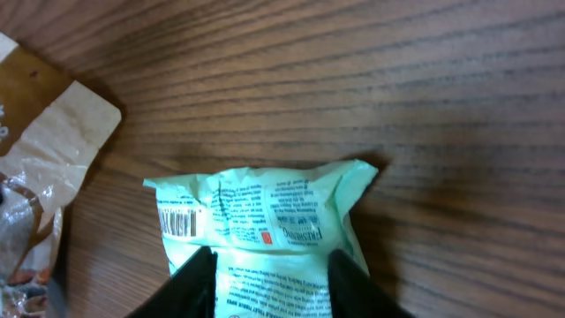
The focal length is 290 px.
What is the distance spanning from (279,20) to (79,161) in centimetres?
15.5

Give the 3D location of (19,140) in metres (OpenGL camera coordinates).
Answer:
(-0.165, 0.011, -0.180)

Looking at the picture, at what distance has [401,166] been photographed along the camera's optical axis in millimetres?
119

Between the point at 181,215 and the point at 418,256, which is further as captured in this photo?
the point at 181,215

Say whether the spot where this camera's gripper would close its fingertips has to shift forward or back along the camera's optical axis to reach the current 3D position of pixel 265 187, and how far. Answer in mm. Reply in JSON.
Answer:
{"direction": "forward", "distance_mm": 22}

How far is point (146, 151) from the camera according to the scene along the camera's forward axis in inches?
7.31

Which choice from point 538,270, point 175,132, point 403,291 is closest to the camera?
point 538,270

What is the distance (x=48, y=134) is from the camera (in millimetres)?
182

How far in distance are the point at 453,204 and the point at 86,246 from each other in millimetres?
254

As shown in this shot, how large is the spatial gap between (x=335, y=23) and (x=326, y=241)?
93mm

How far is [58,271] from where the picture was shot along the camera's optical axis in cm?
24.8

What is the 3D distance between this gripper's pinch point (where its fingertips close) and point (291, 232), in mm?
19

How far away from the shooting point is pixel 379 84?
12.0cm

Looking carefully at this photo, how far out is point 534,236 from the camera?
0.101 metres

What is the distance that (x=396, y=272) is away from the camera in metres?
0.123

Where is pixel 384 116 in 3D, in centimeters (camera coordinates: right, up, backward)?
(4.4, 1.7, -12.0)

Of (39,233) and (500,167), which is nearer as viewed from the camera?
(500,167)

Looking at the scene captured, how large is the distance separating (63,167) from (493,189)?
23.7cm

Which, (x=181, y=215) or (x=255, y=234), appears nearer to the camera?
(x=255, y=234)

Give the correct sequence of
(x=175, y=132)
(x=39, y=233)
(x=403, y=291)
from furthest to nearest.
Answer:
1. (x=39, y=233)
2. (x=175, y=132)
3. (x=403, y=291)

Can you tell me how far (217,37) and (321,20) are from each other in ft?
0.192

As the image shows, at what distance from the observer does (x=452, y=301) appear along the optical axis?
11.4cm

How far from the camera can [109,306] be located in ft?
0.715

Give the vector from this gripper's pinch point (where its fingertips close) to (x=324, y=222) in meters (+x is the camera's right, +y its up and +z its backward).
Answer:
(0.017, 0.011, -0.010)

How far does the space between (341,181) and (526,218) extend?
0.067m

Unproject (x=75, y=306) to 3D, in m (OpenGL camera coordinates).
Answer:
(-0.173, -0.125, -0.240)

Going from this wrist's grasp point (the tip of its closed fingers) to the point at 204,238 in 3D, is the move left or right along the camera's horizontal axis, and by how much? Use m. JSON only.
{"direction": "left", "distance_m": 0.036}
